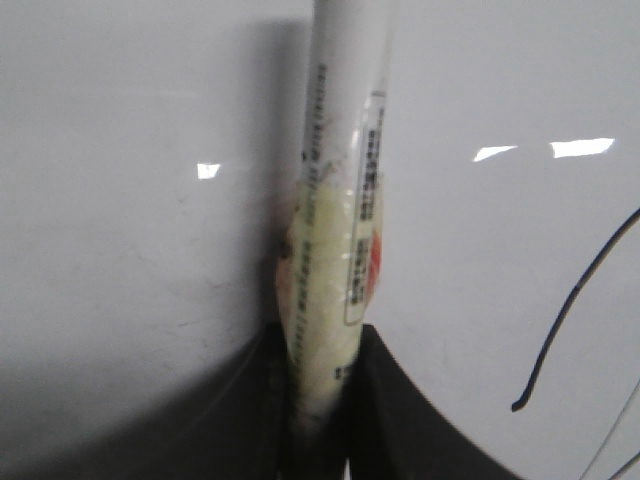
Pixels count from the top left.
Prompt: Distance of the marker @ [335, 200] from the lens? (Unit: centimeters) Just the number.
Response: 8.0

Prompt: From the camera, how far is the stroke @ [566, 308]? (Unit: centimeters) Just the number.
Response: 13.6

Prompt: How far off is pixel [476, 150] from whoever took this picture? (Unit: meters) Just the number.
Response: 0.118

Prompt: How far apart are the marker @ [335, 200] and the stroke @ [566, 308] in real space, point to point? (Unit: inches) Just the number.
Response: 3.5

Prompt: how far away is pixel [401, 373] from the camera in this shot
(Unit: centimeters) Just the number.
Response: 9.0

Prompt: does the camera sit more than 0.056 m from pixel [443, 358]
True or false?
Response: True

